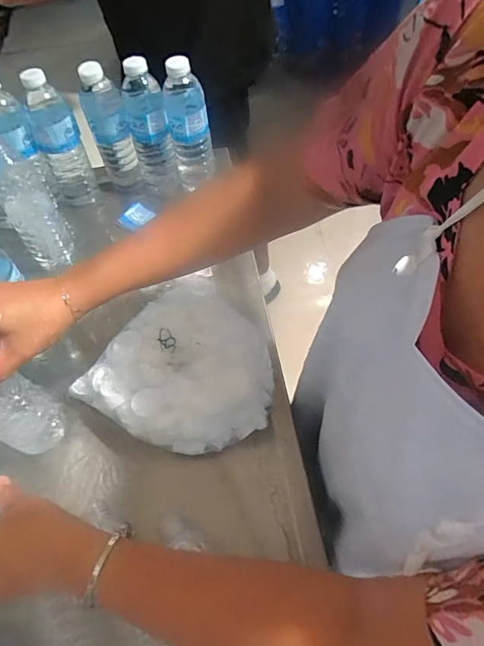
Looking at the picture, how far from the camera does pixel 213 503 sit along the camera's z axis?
0.48m

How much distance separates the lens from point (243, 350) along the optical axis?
1.676 ft

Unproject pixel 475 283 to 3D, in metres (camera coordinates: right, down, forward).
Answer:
(0.124, -0.021, 0.233)

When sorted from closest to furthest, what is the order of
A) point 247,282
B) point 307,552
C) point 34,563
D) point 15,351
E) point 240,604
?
point 240,604 → point 34,563 → point 15,351 → point 307,552 → point 247,282

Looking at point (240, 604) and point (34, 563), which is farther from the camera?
point (34, 563)

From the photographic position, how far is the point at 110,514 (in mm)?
466

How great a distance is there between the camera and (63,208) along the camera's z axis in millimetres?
737

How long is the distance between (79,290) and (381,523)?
0.31 meters

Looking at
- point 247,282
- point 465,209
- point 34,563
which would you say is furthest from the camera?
point 247,282

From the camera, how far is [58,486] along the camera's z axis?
0.49 metres

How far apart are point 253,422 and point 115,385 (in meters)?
0.16

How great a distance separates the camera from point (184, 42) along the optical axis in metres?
1.00

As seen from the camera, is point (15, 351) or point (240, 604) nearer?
point (240, 604)

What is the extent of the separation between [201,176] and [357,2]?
106.5 centimetres

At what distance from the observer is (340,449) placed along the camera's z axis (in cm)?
38.6

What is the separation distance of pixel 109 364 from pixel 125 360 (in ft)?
0.06

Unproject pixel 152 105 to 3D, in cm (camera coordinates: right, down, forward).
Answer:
(-13.5, -32.6, 64.8)

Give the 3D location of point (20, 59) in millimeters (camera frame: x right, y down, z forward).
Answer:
(-546, -648, 1057)

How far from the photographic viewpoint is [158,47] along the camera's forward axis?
959mm

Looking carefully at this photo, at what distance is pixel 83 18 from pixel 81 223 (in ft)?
1.85

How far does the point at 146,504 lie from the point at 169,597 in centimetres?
18.7

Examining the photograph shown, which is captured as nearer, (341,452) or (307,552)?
(341,452)

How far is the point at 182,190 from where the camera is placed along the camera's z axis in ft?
2.46
